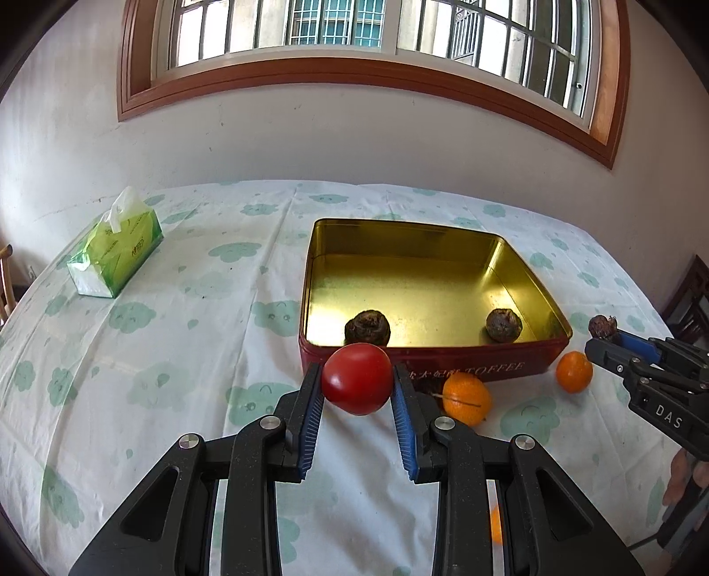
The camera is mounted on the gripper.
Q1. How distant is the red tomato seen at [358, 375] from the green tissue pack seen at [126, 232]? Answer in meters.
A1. Just about 0.353 m.

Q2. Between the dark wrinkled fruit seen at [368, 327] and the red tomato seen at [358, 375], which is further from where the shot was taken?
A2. Looks like the dark wrinkled fruit.

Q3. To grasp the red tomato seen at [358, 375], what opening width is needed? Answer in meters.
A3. Around 0.029 m, I'd say.

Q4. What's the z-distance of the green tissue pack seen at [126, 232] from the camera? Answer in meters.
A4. I'd say 0.252 m.

